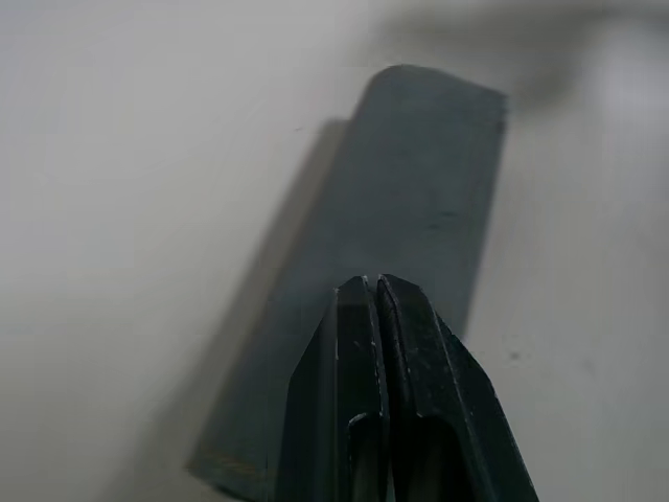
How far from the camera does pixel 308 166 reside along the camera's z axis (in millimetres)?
164

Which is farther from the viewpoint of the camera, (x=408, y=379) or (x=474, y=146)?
(x=474, y=146)

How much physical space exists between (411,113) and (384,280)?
2.96 inches

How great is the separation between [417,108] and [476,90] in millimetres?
26

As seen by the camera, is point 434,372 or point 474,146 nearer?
point 434,372

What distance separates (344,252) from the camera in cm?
10.8

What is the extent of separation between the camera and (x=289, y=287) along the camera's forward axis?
0.348ft

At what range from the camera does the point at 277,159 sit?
164mm

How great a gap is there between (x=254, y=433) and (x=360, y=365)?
35 millimetres

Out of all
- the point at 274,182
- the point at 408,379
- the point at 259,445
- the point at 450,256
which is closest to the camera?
the point at 408,379

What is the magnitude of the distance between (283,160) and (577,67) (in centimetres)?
16.1

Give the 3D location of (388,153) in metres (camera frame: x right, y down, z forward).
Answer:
(0.016, -0.031, 0.127)

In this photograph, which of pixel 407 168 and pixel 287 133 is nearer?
pixel 407 168

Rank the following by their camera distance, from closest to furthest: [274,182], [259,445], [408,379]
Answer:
[408,379], [259,445], [274,182]

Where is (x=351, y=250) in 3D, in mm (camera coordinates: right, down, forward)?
(4, -1, 109)

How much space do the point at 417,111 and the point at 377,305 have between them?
3.25 inches

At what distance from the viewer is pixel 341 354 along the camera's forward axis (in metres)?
0.064

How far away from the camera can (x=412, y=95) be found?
14.1cm

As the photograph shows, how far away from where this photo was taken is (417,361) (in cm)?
6.3

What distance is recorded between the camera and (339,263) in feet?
0.349

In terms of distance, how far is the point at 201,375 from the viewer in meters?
0.118

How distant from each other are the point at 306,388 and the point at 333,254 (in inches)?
1.93

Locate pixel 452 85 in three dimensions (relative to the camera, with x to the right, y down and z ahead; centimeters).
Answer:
(4.1, -6.0, 14.5)
